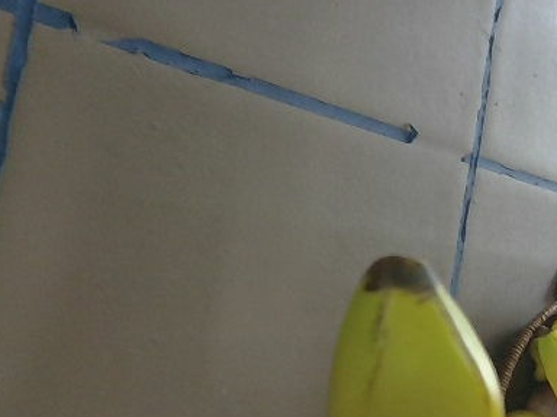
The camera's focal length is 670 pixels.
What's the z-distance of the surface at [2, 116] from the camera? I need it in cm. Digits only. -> 34.6
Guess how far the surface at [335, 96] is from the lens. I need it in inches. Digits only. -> 19.0
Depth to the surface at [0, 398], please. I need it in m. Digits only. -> 0.362
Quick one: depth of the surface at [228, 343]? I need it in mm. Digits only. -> 448
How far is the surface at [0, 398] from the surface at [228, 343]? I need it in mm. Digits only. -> 137
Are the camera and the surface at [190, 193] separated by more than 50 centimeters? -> no
